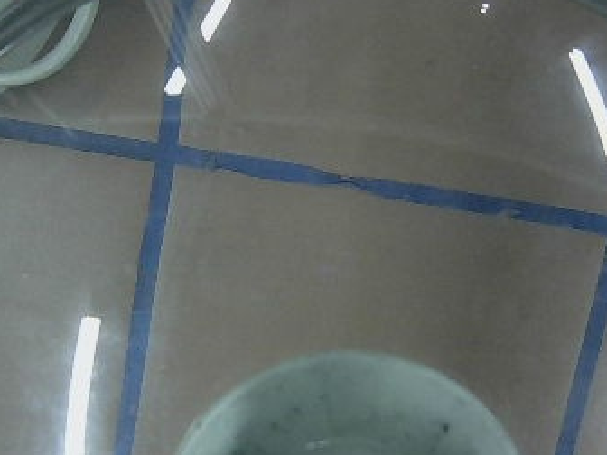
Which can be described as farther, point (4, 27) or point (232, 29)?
point (232, 29)

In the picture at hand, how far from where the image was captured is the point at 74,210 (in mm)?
424

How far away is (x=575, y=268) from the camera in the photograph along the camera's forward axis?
0.440 metres

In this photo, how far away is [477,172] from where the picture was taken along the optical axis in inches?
16.88

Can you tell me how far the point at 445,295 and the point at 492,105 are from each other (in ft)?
0.328

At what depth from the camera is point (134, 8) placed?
16.05 inches

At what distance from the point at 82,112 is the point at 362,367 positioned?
0.992ft

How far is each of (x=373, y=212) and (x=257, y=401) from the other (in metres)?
0.286

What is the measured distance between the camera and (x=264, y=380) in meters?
0.152

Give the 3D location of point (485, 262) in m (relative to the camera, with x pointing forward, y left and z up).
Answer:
(0.438, -0.094, -0.018)

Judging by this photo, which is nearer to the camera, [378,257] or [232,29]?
[232,29]

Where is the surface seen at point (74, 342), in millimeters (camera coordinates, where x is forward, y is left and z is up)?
(436, 119, -60)

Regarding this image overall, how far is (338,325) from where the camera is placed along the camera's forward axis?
0.441 m

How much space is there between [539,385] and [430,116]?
0.511ft

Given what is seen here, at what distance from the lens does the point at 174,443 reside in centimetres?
44.9

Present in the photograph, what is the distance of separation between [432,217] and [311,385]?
0.955 ft

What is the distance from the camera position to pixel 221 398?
15.5cm

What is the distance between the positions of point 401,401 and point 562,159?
0.308 m

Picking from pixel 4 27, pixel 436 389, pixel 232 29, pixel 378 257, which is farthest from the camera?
pixel 378 257

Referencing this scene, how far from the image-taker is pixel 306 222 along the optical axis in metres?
0.430

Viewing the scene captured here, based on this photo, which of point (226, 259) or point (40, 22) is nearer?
point (40, 22)

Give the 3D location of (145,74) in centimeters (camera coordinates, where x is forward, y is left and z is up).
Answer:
(41.3, 7.8, 7.5)

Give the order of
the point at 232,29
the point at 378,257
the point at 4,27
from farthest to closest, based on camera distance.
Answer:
the point at 378,257
the point at 232,29
the point at 4,27
